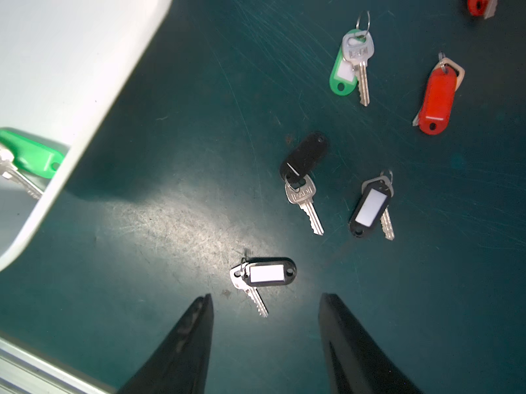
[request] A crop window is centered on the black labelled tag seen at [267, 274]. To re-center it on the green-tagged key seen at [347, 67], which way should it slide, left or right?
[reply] Right.
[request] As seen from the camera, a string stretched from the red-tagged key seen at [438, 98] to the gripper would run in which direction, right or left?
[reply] Left.
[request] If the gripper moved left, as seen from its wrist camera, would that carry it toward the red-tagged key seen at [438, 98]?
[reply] No.
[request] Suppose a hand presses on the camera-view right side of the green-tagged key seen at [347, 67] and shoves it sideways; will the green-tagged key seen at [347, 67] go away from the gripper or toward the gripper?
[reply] Toward the gripper.
